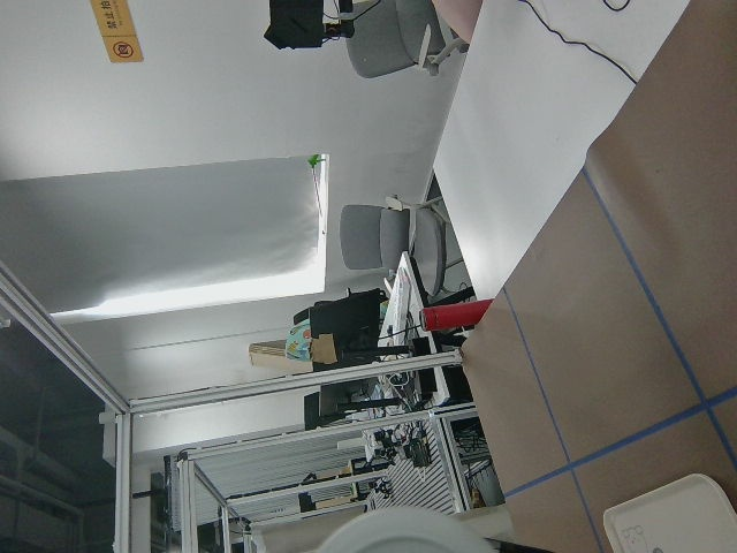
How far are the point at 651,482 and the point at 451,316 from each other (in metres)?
0.71

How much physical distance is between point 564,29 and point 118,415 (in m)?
1.36

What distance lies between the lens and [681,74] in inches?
25.61

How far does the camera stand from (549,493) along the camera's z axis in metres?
1.12

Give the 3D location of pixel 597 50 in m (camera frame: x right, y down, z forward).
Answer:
(0.408, -0.403, 0.955)

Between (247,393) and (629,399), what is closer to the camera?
(629,399)

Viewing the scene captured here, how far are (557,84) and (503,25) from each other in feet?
0.92

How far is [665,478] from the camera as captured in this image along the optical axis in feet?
2.52

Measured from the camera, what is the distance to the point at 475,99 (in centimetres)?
147.3

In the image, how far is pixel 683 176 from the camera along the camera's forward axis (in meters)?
0.67

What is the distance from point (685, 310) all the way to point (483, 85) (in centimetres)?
91.4

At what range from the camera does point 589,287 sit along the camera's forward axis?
2.931 feet

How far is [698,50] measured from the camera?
0.62 m

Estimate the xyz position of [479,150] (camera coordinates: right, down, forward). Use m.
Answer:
(0.307, -0.348, 1.489)

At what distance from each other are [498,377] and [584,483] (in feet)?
1.19

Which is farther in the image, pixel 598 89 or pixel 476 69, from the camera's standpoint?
pixel 476 69

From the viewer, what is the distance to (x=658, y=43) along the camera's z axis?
0.81 meters

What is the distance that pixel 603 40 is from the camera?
0.93 metres

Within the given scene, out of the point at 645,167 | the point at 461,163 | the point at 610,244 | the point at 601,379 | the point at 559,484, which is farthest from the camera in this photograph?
the point at 461,163

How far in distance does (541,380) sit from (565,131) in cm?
50.9

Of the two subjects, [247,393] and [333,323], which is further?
[333,323]

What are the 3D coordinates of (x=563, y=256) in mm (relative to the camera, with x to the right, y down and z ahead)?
(348, -33, 956)

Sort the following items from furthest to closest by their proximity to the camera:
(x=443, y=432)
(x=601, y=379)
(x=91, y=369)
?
1. (x=443, y=432)
2. (x=91, y=369)
3. (x=601, y=379)
